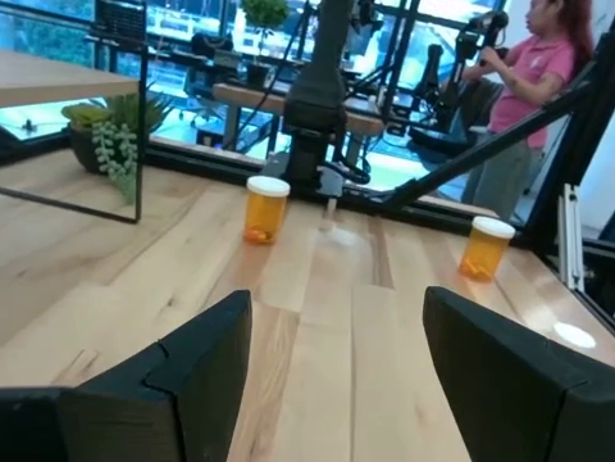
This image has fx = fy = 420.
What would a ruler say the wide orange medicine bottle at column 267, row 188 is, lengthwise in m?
0.071
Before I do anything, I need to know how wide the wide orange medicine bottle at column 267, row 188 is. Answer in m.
0.040
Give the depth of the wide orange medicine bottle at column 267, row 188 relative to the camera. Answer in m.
0.433
